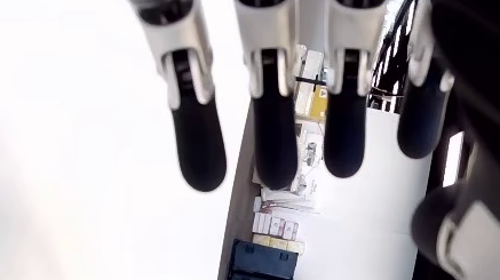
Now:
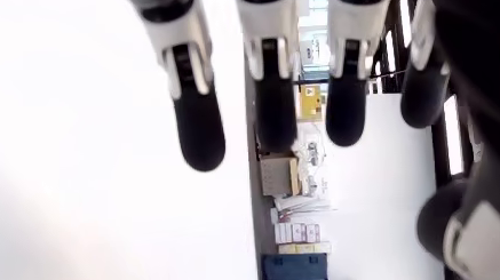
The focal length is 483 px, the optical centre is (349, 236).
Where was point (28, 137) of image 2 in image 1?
[20, 108]
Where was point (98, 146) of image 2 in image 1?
[87, 123]
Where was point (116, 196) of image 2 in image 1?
[93, 171]
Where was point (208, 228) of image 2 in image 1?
[179, 212]
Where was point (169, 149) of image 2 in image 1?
[158, 132]
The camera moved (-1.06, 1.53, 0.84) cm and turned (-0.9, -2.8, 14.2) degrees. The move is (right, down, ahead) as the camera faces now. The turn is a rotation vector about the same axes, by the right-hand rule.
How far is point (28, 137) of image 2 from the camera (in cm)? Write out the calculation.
In image 1: (20, 108)
Lens distortion: too large to triangulate
Depth by eye ≈ 13.1 cm
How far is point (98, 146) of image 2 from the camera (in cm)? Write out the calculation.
In image 1: (87, 123)
Lens distortion: too large to triangulate
Depth by eye ≈ 19.4 cm
